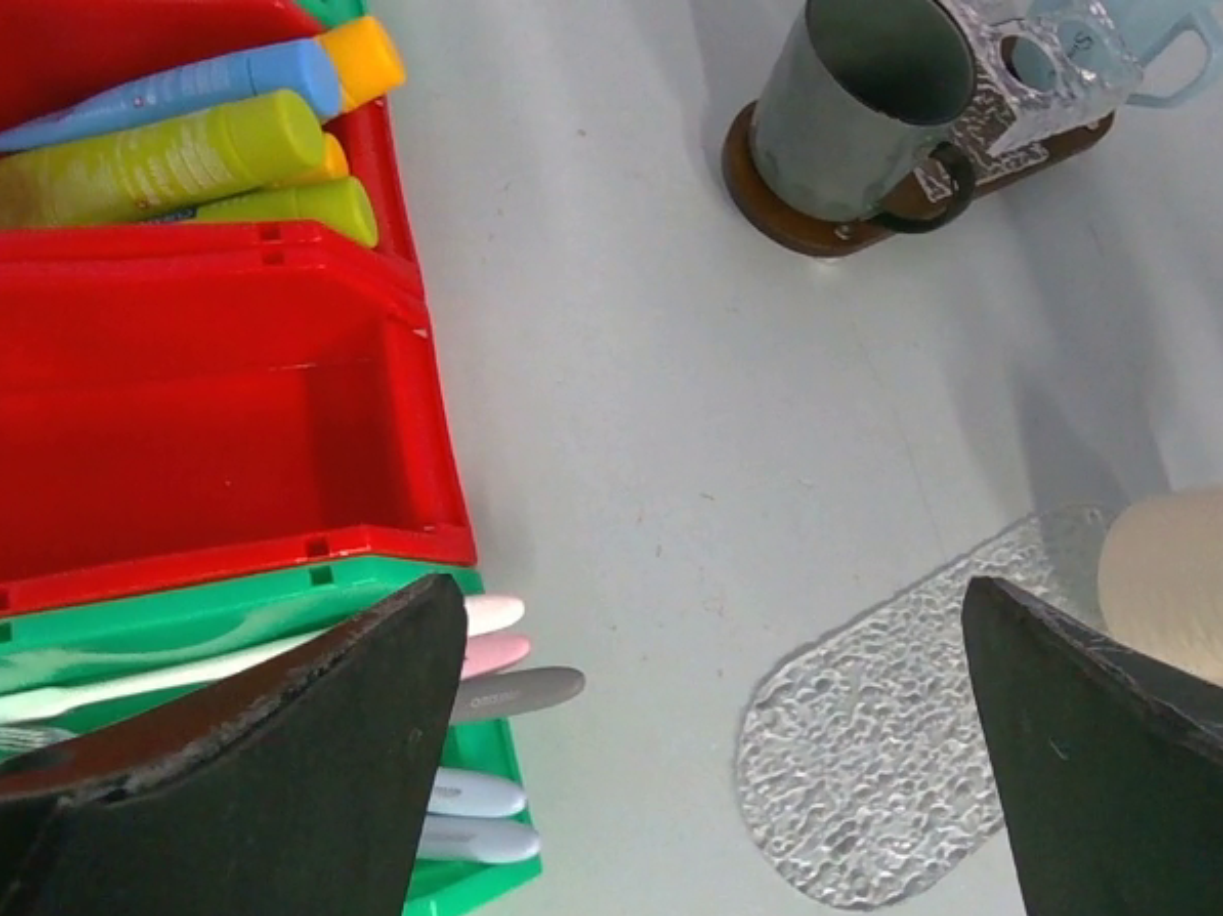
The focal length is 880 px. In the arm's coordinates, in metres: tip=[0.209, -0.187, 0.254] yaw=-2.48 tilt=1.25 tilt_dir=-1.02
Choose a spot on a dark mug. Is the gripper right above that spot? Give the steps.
Dark mug: pixel (875, 76)
Spot straight below the gripper: (531, 736)
Error right in the picture ≈ 0.140 m
Error up in the picture ≈ 0.323 m
Picture right, in the arm's axes = (cos(yaw), sin(yaw)) = (cos(-2.48), sin(-2.48)) = (-0.789, -0.614)
Picture up, in the arm's axes = (-sin(yaw), cos(yaw)) = (0.614, -0.789)
Move = error right × picture right + error up × picture up = 0.140 × (-0.789, -0.614) + 0.323 × (0.614, -0.789) = (0.088, -0.341) m
Goal = tip + move = (0.209, -0.187) + (0.088, -0.341) = (0.297, -0.528) m
Length of the move = √(0.088² + (-0.341)²) = 0.352 m
Lined up (within 0.02 m)? 0.352 ≥ 0.02, so no
